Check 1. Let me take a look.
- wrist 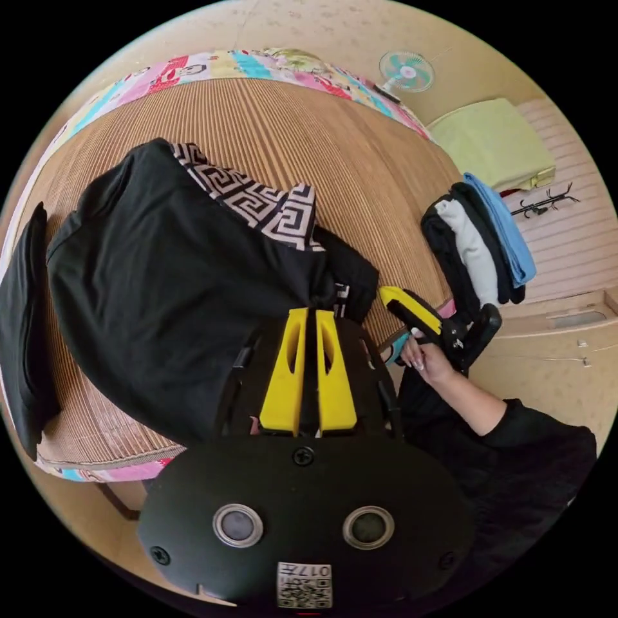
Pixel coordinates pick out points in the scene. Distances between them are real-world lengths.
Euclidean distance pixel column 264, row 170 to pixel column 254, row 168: 0.8 in
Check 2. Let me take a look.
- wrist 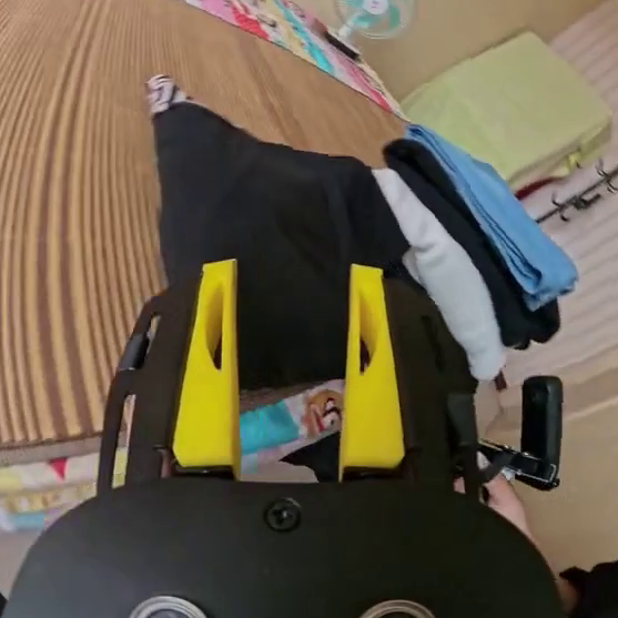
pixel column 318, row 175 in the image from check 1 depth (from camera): 12.7 in
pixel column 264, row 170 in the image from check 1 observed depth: 11.2 in
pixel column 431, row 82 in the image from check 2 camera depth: 74.2 in
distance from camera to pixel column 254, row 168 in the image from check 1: 10.9 in
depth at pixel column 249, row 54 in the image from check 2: 22.3 in
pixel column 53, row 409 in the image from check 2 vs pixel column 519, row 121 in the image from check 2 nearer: pixel column 53, row 409 in the image from check 2
